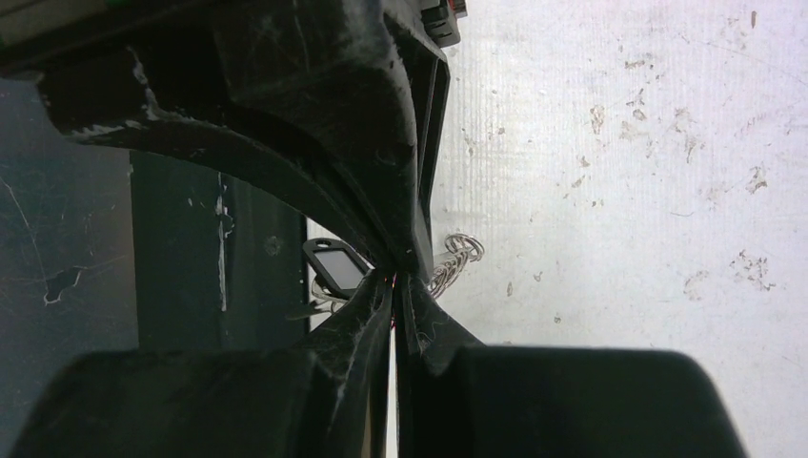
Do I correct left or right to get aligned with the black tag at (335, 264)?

left

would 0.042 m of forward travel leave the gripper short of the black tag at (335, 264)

No.

